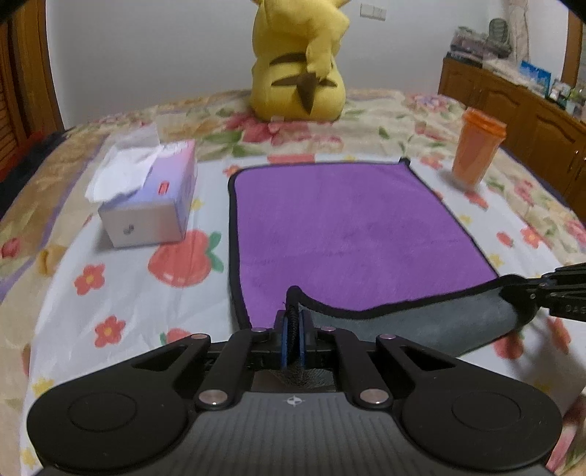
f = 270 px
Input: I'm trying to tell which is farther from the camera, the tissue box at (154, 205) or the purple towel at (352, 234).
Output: purple towel
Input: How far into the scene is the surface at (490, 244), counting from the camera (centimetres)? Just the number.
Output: 30.3
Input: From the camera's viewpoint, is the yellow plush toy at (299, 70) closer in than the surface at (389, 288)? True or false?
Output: false
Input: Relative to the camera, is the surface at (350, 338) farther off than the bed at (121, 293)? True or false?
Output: false
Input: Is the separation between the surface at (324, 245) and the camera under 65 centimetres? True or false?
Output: true
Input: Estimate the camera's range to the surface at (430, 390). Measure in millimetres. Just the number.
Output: 58
